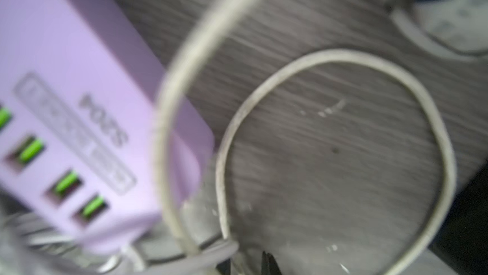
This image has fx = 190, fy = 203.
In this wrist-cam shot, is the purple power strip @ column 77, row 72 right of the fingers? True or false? False
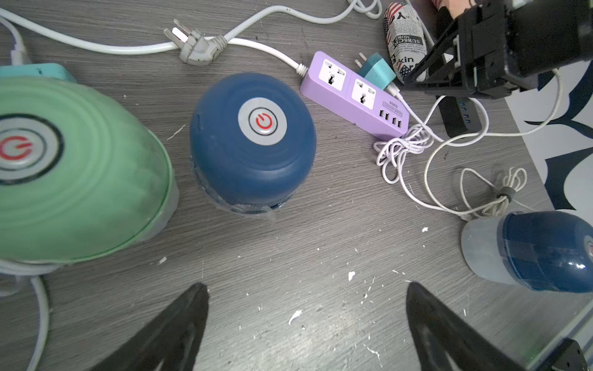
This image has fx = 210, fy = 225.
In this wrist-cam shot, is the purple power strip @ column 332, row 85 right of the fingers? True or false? True
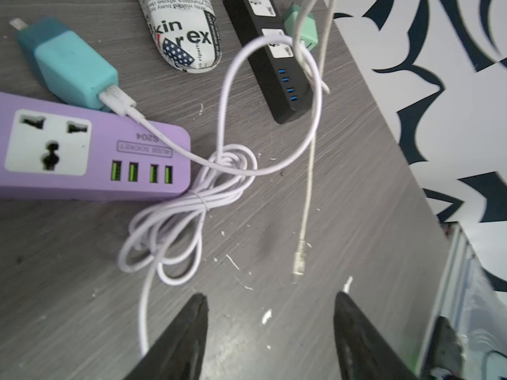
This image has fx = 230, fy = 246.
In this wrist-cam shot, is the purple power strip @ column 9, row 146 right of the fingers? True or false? False
